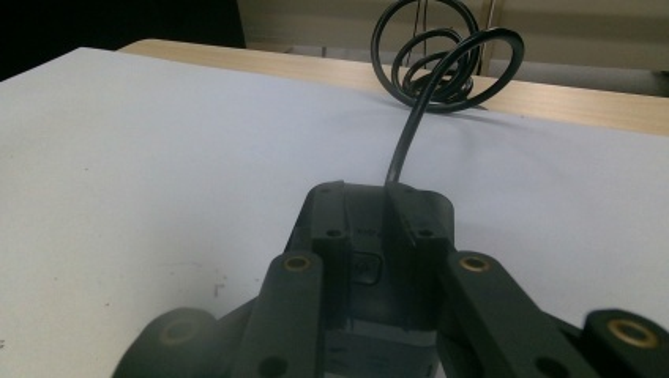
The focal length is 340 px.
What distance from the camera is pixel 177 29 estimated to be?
989 millimetres

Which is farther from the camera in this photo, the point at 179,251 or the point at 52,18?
the point at 52,18

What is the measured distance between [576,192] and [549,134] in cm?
6.1

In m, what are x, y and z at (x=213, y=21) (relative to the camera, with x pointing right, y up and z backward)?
(-0.384, 0.537, -1.091)

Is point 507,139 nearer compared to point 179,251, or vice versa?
point 179,251

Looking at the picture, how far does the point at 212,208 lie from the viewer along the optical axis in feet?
0.74

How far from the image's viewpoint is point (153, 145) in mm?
288

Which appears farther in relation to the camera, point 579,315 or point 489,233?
point 489,233

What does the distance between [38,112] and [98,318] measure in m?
0.30

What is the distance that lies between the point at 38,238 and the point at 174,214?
3.50 inches

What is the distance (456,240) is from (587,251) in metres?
0.07

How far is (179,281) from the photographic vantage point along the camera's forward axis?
0.613 feet

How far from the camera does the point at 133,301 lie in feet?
0.59

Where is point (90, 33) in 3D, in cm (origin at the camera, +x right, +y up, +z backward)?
(-58.3, 37.2, -81.6)

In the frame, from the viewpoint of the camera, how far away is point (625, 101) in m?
0.30

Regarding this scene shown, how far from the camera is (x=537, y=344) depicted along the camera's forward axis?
0.165ft

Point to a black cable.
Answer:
(406, 142)

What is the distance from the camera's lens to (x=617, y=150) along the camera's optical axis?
0.746 feet
